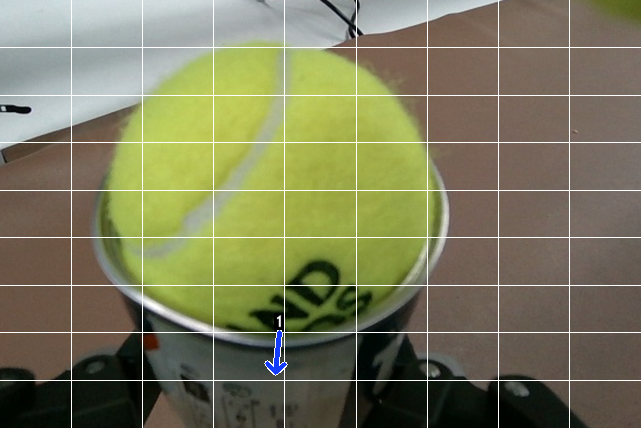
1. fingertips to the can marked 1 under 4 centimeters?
no
